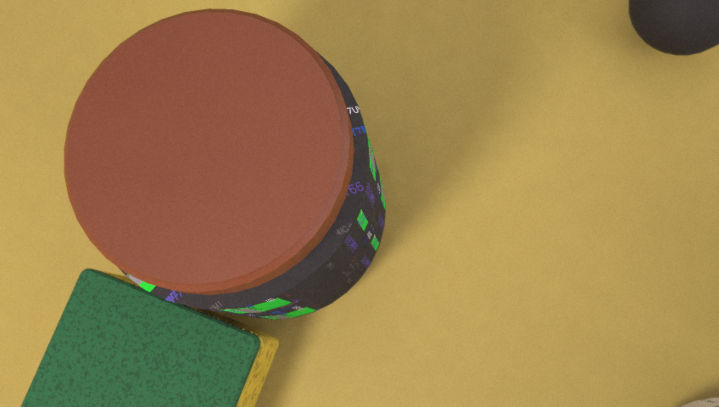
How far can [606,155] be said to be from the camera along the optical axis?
29.4 cm

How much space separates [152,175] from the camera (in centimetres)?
19.9

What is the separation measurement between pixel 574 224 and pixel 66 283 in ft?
0.705

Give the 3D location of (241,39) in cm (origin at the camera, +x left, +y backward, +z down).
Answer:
(3.4, -20.4, -4.7)

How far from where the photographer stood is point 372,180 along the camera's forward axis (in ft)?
0.757

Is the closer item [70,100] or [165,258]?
[165,258]

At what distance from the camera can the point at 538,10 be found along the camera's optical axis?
0.309m

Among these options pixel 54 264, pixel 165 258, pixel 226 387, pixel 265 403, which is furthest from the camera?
pixel 54 264

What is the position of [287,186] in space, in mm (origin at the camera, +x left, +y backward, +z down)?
(19, -194, -4)

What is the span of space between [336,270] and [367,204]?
2.4 centimetres

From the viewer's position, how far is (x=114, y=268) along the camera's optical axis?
30.6 cm

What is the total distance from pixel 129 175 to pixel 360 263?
0.097 m

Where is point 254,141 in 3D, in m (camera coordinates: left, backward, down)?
(0.029, -0.198, -0.017)

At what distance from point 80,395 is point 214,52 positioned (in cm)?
13.8

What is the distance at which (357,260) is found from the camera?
0.837ft

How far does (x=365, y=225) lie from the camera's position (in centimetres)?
23.6

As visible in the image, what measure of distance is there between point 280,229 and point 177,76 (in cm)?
5.4

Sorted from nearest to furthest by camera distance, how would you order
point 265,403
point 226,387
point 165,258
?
point 165,258 → point 226,387 → point 265,403

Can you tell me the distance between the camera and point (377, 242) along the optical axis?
0.281 meters

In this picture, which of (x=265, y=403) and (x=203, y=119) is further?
(x=265, y=403)

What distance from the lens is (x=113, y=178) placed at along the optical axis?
20.0 cm

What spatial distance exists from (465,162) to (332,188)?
0.390 ft

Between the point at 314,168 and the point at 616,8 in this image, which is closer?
the point at 314,168
